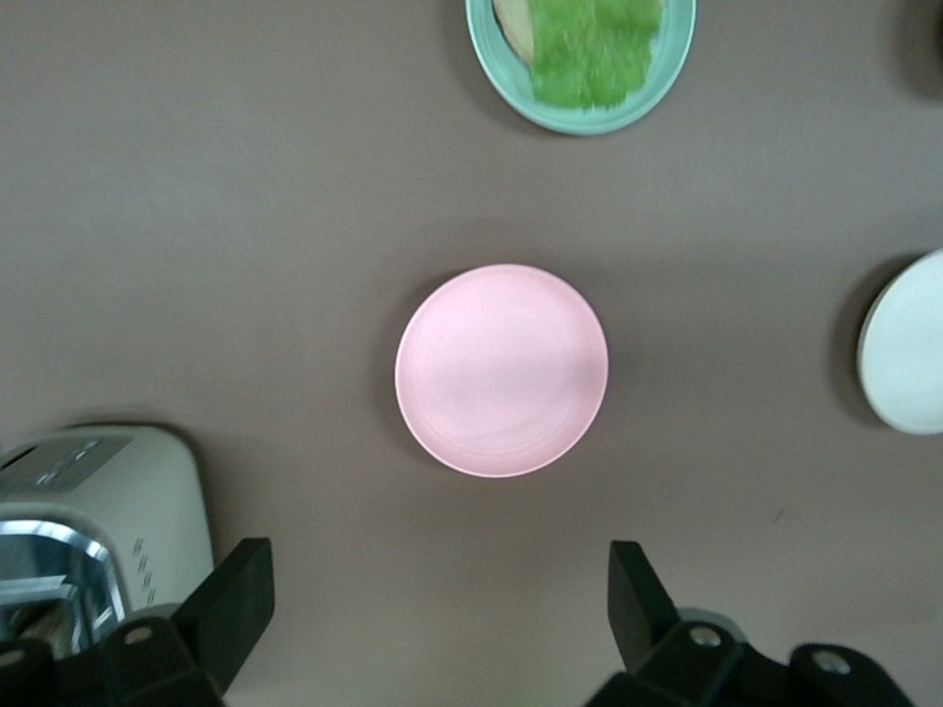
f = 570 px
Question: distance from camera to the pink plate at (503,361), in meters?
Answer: ~0.539 m.

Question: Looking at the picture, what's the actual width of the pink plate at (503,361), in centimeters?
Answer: ~19.7 cm.

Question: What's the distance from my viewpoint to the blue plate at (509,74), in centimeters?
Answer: ~47.5 cm.

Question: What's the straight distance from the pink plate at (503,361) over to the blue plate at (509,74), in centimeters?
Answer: ~24.9 cm.

